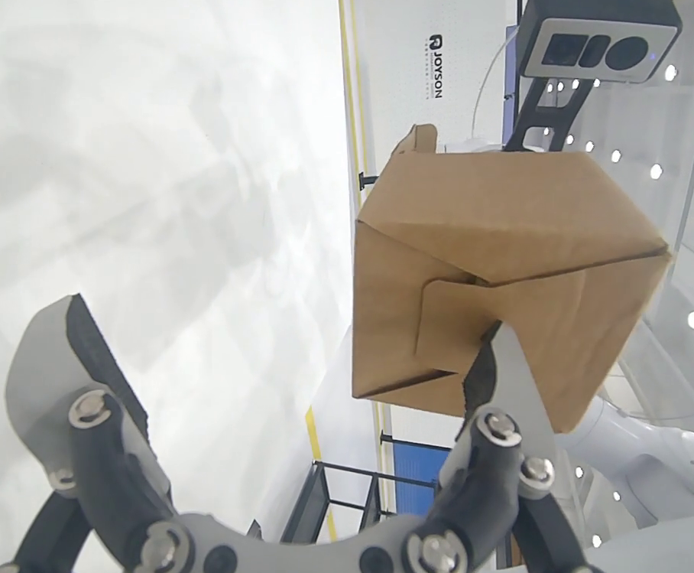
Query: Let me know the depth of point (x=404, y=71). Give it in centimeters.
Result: 271.1 cm
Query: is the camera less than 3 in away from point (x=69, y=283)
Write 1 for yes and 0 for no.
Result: 0
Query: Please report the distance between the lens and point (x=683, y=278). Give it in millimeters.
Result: 4406 mm
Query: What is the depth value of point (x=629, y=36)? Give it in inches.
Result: 7.1 in
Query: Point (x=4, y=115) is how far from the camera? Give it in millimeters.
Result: 138 mm
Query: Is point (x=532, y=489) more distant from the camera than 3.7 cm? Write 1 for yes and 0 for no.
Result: 1
